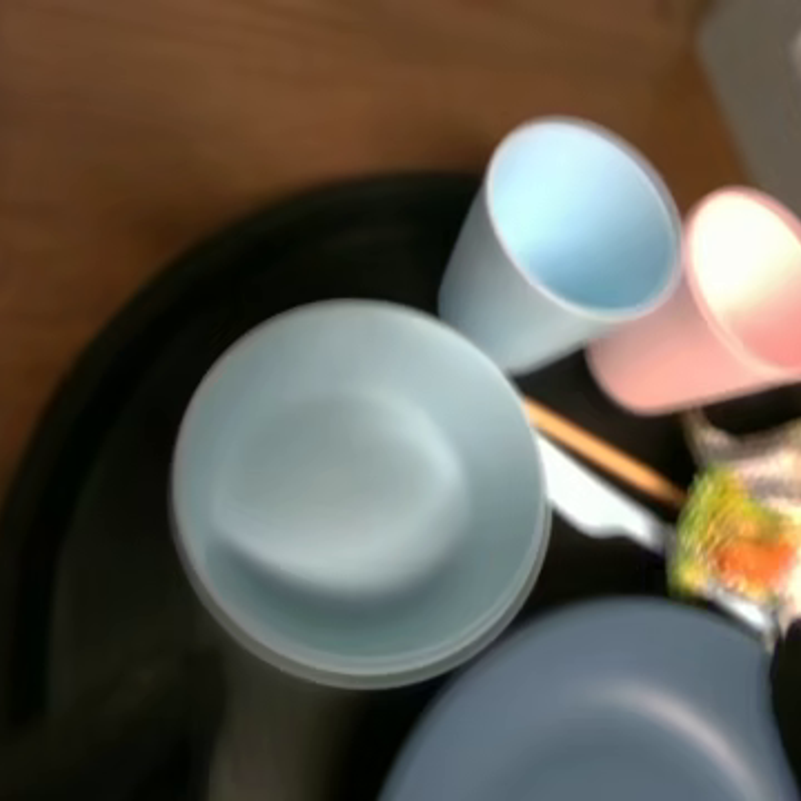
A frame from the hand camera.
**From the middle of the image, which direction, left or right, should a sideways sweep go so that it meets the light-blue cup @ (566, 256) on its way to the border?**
Right

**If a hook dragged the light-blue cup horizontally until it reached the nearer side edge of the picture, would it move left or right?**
Right

